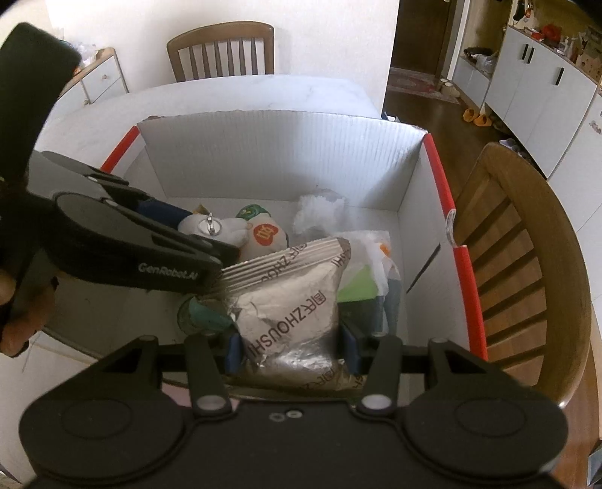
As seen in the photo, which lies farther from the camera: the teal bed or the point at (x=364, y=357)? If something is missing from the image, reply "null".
null
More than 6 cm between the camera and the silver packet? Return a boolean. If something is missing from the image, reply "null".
True
